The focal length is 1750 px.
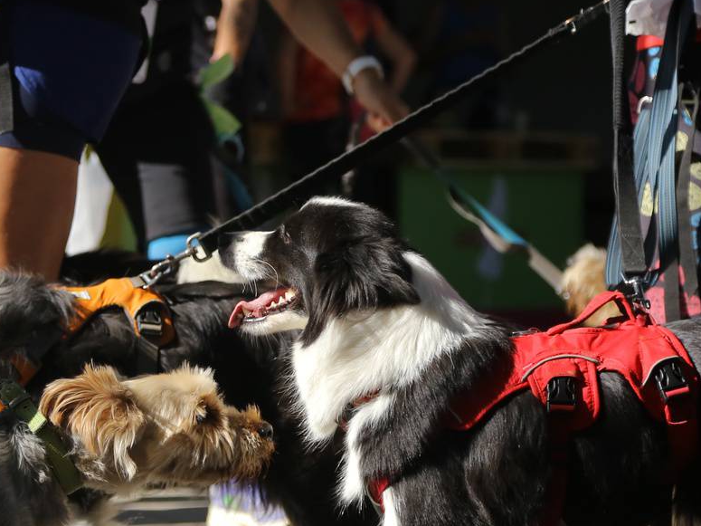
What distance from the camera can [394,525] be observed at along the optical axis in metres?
3.50

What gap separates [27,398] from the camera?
11.7 feet

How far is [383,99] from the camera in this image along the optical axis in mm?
5529

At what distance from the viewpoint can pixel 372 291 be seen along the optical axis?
353 centimetres

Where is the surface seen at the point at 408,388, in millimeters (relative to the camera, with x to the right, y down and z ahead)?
(113, 249, 3484)

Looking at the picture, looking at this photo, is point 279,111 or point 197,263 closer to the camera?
point 197,263

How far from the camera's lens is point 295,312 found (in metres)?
3.75

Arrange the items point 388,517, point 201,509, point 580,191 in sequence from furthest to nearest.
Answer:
1. point 580,191
2. point 201,509
3. point 388,517

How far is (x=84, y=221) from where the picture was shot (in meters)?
6.36

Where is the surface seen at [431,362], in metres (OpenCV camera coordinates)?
(0.16, 0.20, 3.50)

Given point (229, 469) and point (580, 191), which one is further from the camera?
point (580, 191)

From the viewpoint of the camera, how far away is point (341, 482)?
384 cm

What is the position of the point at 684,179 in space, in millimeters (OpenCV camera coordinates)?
(742, -185, 4014)

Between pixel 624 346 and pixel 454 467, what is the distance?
1.39 ft

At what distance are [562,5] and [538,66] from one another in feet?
2.48

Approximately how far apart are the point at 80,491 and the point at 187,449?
1.15ft

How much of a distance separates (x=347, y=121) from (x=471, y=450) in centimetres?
927

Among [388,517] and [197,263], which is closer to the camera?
[388,517]

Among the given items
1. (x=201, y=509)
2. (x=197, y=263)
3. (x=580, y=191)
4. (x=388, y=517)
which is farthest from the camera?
(x=580, y=191)

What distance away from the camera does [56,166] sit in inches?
170

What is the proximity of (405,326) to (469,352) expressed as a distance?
138 mm

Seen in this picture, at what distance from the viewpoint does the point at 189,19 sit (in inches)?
233

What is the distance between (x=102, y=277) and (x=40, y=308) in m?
0.87
